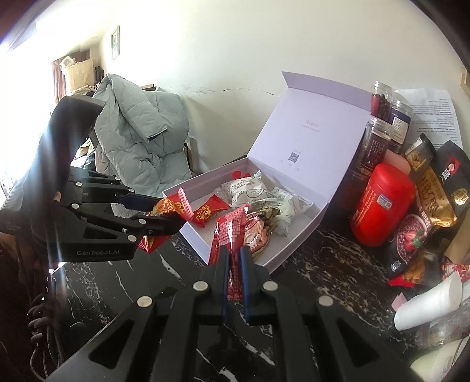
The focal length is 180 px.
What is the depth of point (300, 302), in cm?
6.9
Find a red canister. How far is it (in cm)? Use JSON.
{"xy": [387, 198], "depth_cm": 22.5}
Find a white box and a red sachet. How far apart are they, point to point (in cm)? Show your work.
White box: pixel (320, 117), depth: about 33.1 cm
Red sachet: pixel (214, 204), depth: about 33.9 cm
Difference in the image plane: about 29.7 cm
Depth difference = 33.9 - 33.1 = 0.8 cm
Distance = sqrt(difference in the image plane^2 + depth difference^2) = sqrt(29.7^2 + 0.8^2) = 29.7 cm
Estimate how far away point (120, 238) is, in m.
0.11
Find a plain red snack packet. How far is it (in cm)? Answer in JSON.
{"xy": [173, 203], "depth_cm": 18.4}
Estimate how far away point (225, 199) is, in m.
0.36
